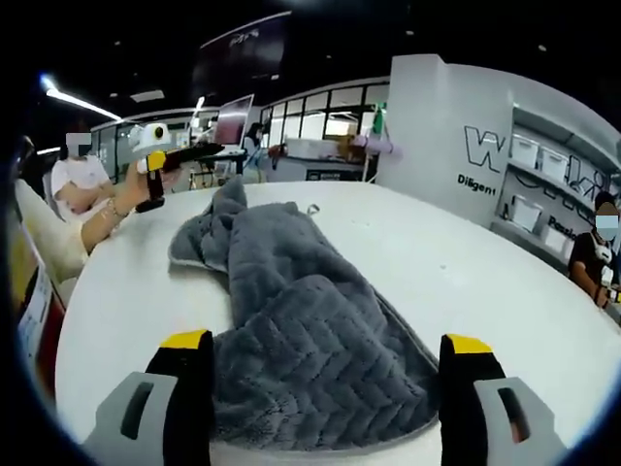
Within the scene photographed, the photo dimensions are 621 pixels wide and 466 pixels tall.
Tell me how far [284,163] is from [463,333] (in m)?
2.678

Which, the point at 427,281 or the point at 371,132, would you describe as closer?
the point at 427,281

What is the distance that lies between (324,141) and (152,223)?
2.504m

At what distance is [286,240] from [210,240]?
0.113 m

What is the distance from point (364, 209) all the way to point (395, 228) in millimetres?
145

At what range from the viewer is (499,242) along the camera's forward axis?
0.558 m

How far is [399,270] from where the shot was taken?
12.11 inches

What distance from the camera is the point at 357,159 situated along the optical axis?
2.761 meters

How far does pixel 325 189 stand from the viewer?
0.797 m

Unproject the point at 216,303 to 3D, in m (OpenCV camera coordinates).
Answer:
(-0.115, 0.066, 0.196)

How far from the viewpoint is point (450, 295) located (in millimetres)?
255

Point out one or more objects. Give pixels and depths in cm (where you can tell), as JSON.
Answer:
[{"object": "table", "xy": [466, 262], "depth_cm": 36.2}, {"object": "towel", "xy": [302, 340]}]

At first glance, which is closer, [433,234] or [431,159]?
[433,234]

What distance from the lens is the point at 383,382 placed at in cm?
11.5

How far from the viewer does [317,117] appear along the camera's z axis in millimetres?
4497

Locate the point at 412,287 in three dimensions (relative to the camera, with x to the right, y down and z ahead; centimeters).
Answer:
(12.8, 6.3, 26.7)

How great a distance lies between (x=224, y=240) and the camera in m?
0.247

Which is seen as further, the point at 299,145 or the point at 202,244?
the point at 299,145
